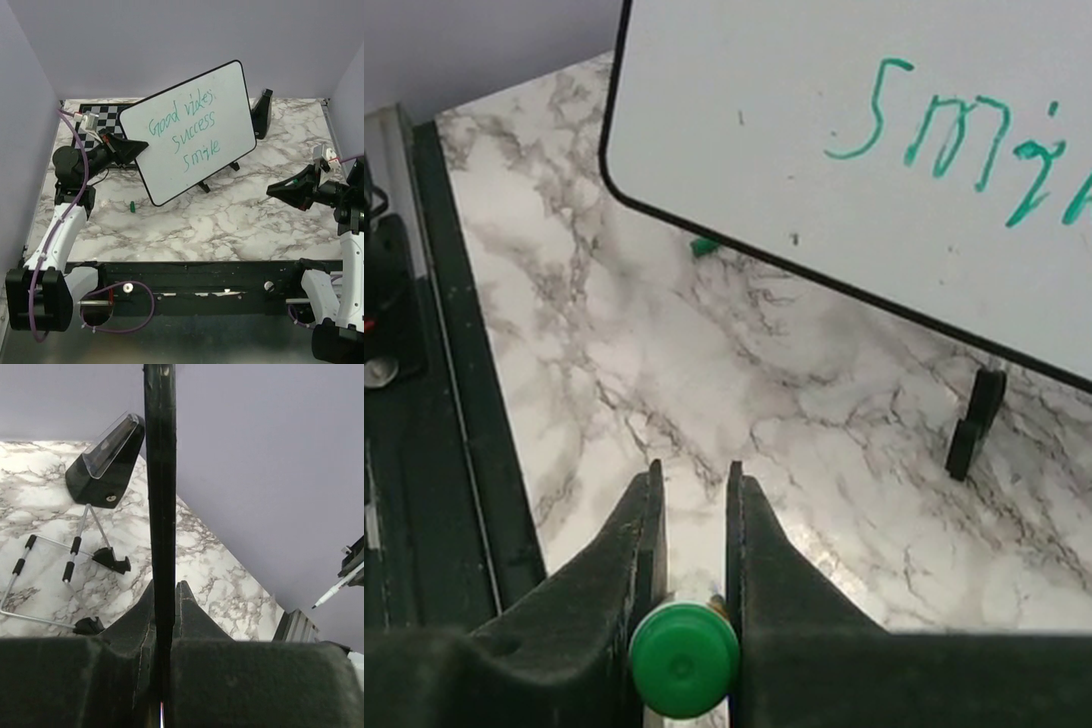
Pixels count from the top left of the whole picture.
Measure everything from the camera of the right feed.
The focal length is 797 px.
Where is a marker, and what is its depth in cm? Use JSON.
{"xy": [684, 660], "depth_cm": 7.5}
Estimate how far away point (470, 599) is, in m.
0.471
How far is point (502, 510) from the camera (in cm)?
50.9
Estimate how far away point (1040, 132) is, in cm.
31.9
